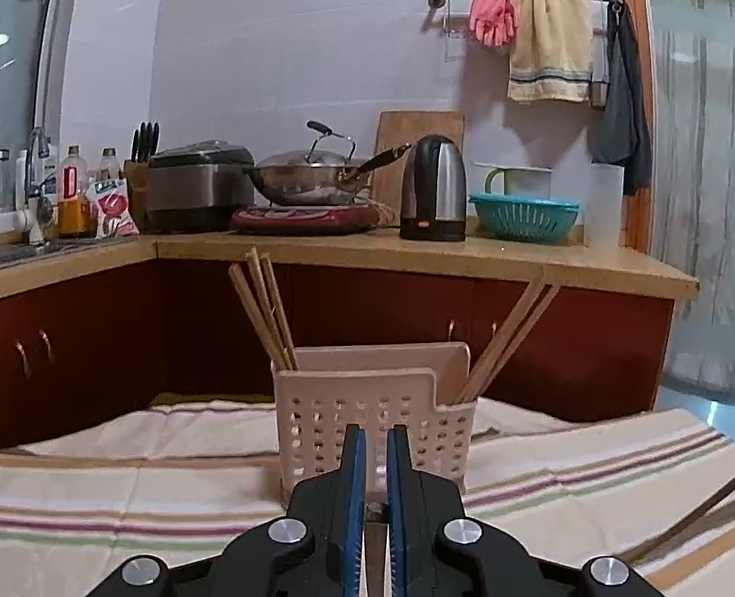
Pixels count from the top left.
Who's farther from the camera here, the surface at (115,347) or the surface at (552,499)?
surface at (115,347)
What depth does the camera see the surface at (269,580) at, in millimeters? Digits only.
64
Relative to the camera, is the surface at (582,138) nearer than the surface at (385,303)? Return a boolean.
false
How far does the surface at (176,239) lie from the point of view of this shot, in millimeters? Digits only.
1036
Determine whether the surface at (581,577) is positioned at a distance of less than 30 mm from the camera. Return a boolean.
false
